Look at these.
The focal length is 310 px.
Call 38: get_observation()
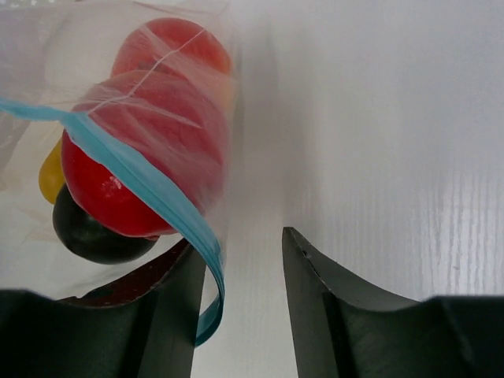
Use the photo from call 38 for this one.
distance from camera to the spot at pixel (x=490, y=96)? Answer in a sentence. The spot at pixel (x=490, y=96) is at a depth of 20.1 cm.
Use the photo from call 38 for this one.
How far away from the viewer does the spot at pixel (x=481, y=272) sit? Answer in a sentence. As far as I can tell, the spot at pixel (x=481, y=272) is 19.9 cm from the camera.
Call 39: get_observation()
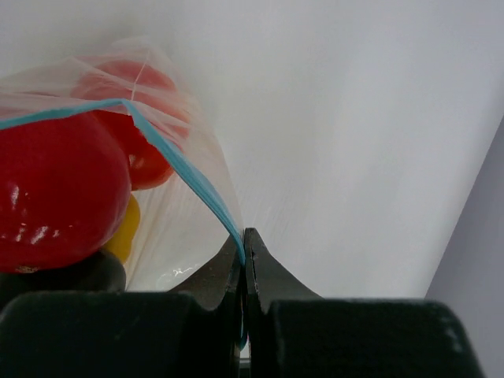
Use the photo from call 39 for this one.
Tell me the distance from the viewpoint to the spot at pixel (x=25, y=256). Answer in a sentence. The image puts the spot at pixel (x=25, y=256) at a depth of 12.3 cm.
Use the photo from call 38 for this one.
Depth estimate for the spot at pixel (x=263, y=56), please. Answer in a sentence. The spot at pixel (x=263, y=56) has a depth from the camera of 25.7 cm.
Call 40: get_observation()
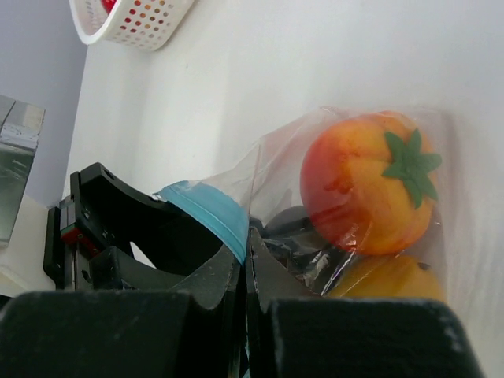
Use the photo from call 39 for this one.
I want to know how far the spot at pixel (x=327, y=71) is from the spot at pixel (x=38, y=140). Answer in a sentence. As the crow flies, the spot at pixel (x=327, y=71) to the spot at pixel (x=38, y=140) is 28.0 cm.
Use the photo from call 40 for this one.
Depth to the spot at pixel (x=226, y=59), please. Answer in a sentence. Measured from the camera, the spot at pixel (x=226, y=59) is 33.0 cm away.
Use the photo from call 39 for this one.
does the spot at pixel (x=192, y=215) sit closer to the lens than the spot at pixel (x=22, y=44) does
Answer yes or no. No
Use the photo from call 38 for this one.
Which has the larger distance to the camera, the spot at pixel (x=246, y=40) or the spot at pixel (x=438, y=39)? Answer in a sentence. Of the spot at pixel (x=246, y=40) and the spot at pixel (x=438, y=39), the more remote from the camera is the spot at pixel (x=246, y=40).
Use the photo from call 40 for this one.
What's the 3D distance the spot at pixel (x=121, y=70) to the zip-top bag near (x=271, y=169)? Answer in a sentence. The straight-line distance between the spot at pixel (x=121, y=70) and the zip-top bag near (x=271, y=169) is 37.2 cm.
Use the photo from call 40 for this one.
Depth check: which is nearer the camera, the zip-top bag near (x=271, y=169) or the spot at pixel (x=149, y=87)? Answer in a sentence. Of the zip-top bag near (x=271, y=169) and the spot at pixel (x=149, y=87), the camera is closer to the zip-top bag near (x=271, y=169).
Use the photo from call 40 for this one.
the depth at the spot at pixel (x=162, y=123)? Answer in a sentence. The range from the camera to the spot at pixel (x=162, y=123) is 40.4 cm.
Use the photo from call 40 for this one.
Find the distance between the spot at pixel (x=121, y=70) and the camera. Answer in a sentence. The spot at pixel (x=121, y=70) sits 49.7 cm from the camera.
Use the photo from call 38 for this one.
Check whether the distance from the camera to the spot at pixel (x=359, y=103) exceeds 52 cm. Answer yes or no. No
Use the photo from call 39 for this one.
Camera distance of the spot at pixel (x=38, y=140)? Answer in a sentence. Relative to the camera, the spot at pixel (x=38, y=140) sits at a depth of 12.1 cm.
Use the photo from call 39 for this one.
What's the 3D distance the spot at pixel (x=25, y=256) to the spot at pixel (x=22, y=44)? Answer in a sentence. The actual distance between the spot at pixel (x=25, y=256) and the spot at pixel (x=22, y=44) is close to 16.0 cm.
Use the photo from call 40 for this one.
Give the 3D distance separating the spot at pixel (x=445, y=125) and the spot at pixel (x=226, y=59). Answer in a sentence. The spot at pixel (x=445, y=125) and the spot at pixel (x=226, y=59) sit about 22.7 cm from each other.
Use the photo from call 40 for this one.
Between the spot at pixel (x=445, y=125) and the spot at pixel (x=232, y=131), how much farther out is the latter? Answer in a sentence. The spot at pixel (x=232, y=131) is more remote from the camera than the spot at pixel (x=445, y=125) by 12.5 cm.
